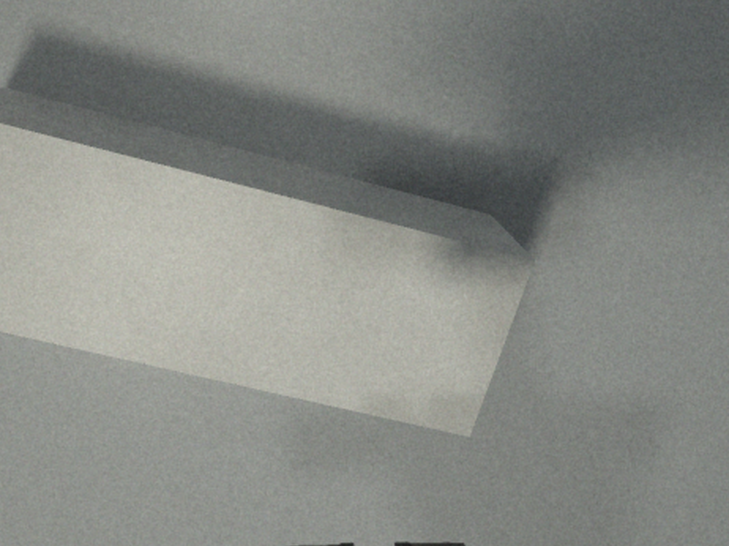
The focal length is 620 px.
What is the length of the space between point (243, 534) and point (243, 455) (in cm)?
3.3

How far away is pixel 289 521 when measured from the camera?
21.9 cm

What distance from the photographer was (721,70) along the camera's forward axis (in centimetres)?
17.5

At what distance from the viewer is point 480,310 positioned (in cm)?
14.5

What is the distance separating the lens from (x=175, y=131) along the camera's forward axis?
176 millimetres

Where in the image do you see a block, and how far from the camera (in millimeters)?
(193,256), 140 millimeters

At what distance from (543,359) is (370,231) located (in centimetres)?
9.3

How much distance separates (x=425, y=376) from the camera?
15.1 cm

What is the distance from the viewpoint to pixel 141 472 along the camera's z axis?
21.2 cm

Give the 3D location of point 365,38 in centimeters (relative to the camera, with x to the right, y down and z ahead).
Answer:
(0.0, -6.4, 17.0)

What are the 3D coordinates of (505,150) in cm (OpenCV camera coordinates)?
(4.1, -3.5, 18.0)

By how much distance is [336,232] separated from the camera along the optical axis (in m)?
0.139

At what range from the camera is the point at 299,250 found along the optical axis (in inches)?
5.50
